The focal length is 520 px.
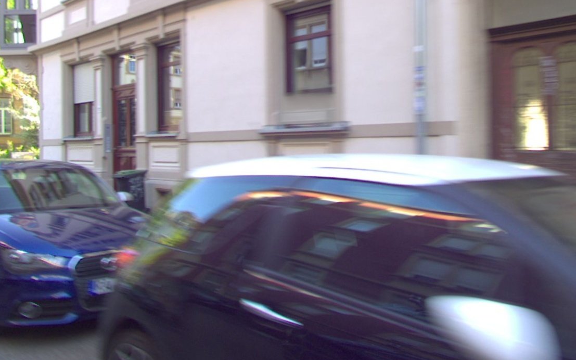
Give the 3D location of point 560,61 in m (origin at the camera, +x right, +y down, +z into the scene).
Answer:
(2.84, -1.20, 5.20)

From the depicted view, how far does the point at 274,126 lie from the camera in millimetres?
7892

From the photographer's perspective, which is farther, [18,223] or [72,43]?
[72,43]

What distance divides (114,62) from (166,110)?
6.53 feet

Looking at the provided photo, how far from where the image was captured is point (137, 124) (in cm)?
1183

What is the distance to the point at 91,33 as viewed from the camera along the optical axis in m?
11.8

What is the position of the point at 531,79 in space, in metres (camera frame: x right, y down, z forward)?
(2.65, -1.06, 5.45)

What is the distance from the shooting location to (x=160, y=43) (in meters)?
9.89

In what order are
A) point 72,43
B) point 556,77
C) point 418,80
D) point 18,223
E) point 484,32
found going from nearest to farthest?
point 556,77 < point 484,32 < point 418,80 < point 18,223 < point 72,43

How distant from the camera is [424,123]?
604 cm

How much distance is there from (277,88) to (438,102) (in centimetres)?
275

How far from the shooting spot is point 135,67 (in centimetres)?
1057

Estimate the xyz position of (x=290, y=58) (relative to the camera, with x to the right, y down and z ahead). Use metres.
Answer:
(0.04, -1.84, 7.96)

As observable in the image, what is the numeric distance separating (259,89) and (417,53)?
2.82 metres

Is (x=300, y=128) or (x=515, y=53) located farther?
(x=300, y=128)

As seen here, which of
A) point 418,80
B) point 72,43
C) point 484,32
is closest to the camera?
point 484,32

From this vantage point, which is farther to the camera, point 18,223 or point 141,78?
point 141,78

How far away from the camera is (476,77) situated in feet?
18.4

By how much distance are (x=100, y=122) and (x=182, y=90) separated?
86.6 inches

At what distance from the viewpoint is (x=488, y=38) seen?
5561 millimetres

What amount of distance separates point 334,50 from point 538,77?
2733 mm

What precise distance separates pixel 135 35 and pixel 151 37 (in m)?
0.65

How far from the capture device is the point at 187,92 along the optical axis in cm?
941
